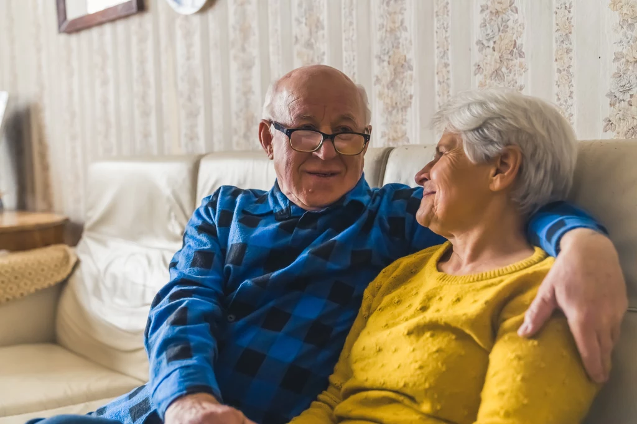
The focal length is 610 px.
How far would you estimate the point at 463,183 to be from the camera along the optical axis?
1.04 metres

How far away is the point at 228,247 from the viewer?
1340 millimetres

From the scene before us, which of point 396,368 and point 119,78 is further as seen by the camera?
point 119,78

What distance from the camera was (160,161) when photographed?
2156 millimetres

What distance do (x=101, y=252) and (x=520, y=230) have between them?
174 centimetres

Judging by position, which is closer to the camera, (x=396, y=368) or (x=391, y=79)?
(x=396, y=368)

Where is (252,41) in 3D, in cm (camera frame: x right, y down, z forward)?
(-24, -61, 220)

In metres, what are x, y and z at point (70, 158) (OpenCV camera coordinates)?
(-1.30, -0.28, 3.21)

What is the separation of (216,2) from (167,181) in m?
0.74

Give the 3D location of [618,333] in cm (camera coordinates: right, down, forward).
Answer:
(42, 17, 85)

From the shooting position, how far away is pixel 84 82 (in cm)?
304

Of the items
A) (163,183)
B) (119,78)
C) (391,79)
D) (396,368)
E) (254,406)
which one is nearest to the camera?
(396,368)

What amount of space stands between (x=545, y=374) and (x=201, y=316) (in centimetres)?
64

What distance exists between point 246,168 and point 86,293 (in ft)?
2.98

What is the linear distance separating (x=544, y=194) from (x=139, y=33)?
2.15 meters

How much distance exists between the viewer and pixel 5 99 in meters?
3.28

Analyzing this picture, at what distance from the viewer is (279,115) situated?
1.34 meters

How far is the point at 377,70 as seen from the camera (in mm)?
1803

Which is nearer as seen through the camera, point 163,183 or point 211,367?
point 211,367

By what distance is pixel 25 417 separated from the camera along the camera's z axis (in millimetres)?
1622

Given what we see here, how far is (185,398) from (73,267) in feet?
5.25

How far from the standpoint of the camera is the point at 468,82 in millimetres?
1567

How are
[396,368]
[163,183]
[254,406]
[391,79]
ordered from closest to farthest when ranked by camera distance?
[396,368] < [254,406] < [391,79] < [163,183]
